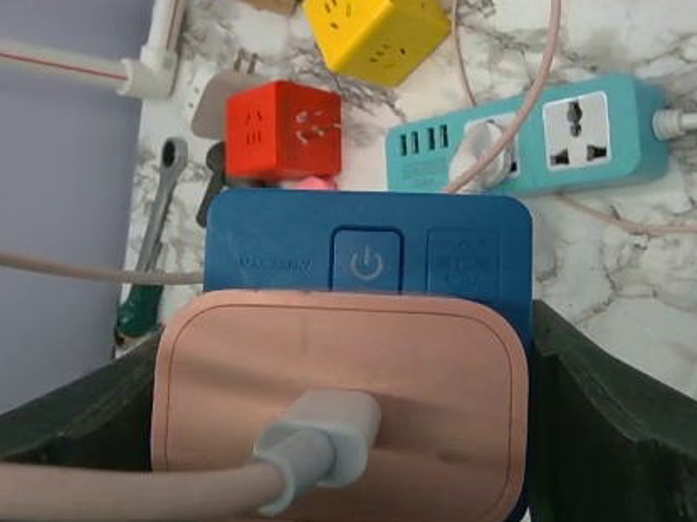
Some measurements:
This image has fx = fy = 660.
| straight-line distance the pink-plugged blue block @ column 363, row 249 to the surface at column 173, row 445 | 0.044 m |
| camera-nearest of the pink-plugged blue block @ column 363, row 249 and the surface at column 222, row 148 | the pink-plugged blue block @ column 363, row 249 |
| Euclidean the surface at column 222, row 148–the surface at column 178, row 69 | 0.150 m |
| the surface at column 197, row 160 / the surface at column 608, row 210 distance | 0.401 m |
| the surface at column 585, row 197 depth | 0.339 m |
